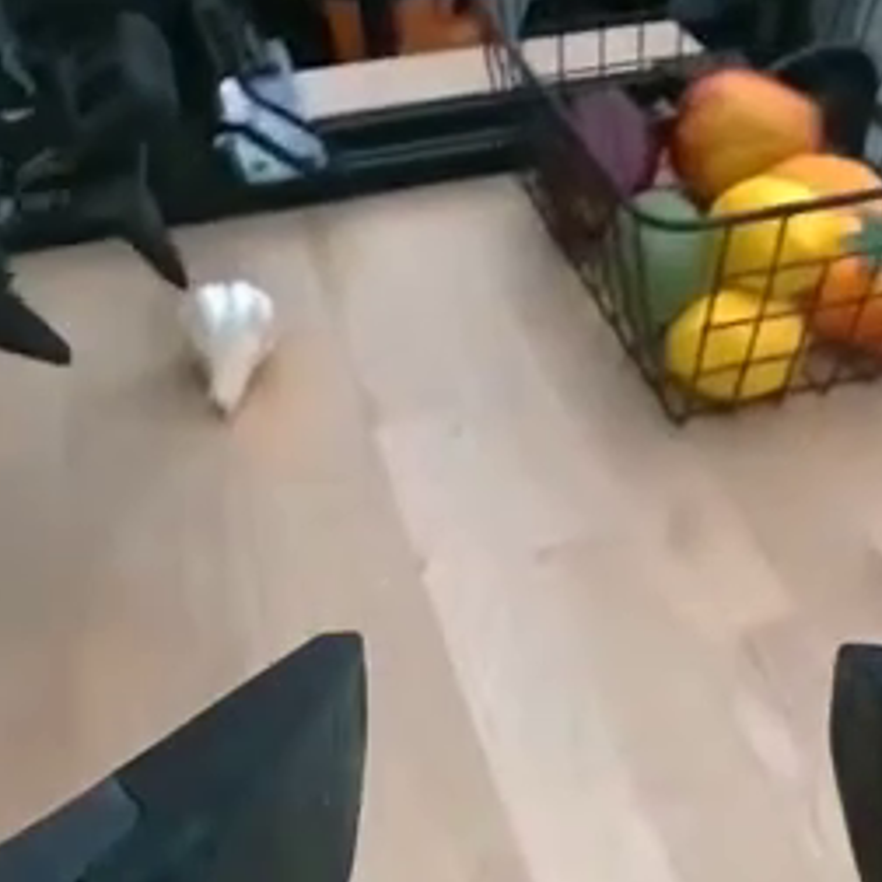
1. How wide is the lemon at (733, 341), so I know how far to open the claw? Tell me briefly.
Probably around 2.5 inches.
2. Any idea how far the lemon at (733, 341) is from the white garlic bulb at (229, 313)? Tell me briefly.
My estimate is 9.4 inches.
